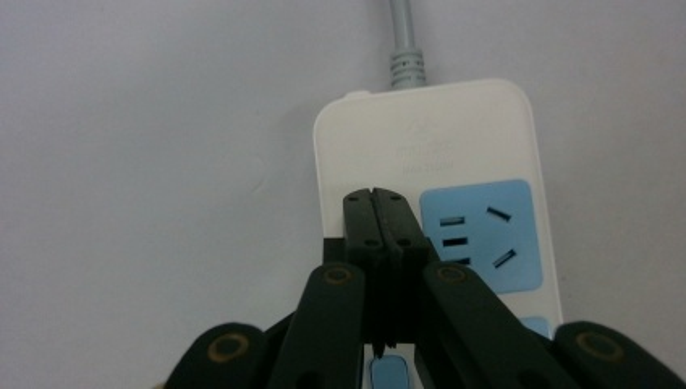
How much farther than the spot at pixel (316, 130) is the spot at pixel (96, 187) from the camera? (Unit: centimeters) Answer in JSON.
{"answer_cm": 2.9}

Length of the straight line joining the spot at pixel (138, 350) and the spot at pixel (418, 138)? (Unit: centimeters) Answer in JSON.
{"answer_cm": 14.1}

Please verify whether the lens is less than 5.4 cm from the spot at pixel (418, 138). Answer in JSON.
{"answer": false}

